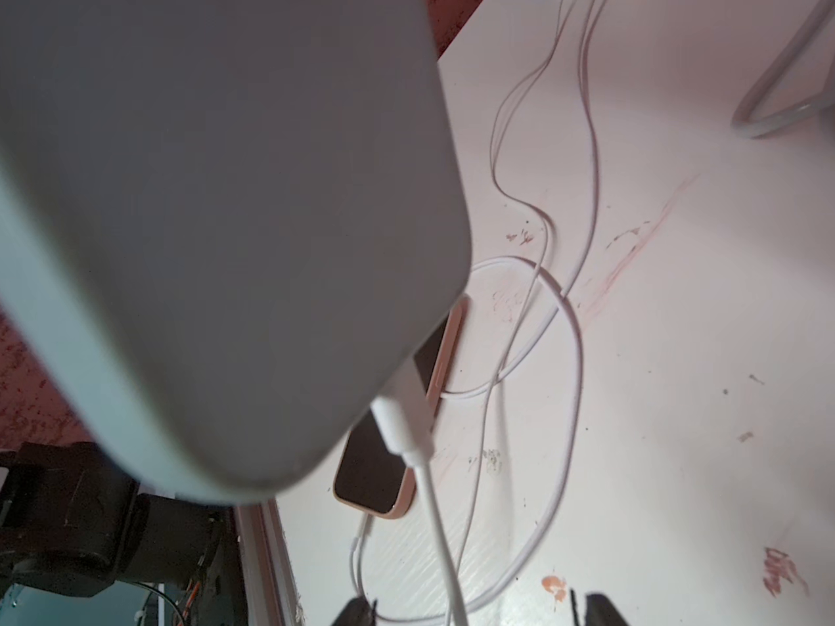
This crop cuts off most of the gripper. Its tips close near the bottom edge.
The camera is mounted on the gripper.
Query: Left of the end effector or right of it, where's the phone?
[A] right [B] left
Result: B
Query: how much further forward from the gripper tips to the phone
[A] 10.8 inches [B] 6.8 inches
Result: B
